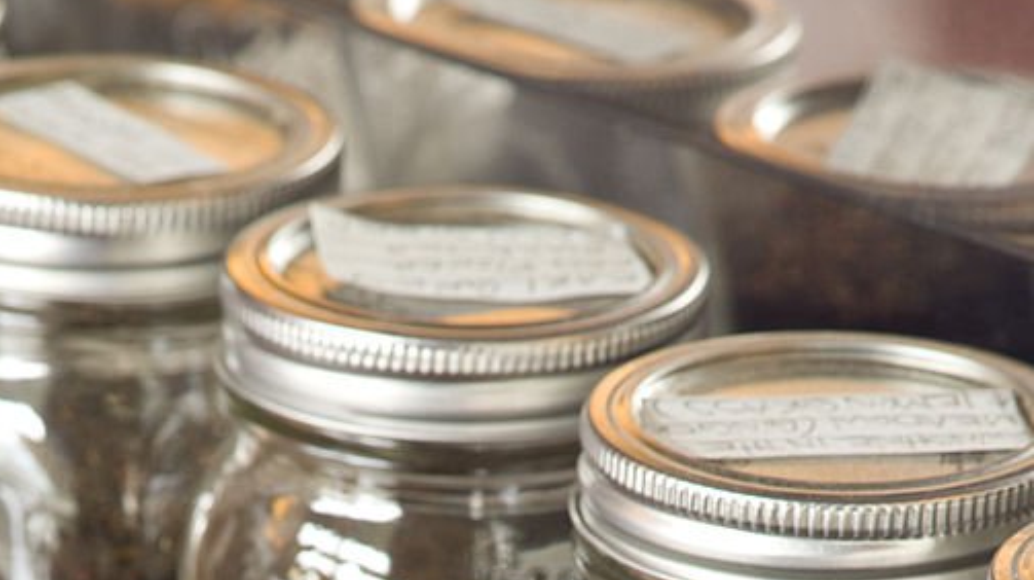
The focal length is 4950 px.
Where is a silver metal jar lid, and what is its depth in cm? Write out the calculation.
Pixel: (451, 309)
Endpoints: (223, 330), (702, 293)
Span in pixels = √((702 − 223)² + (330 − 293)²) = 480 px
Actual span ≈ 9.2 cm
Depth = focal length × actual span ÷ span in pixels = 4950 × 9.2 ÷ 480 = 94.9 cm
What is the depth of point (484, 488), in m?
0.94
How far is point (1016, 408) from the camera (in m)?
0.91
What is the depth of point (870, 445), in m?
0.89
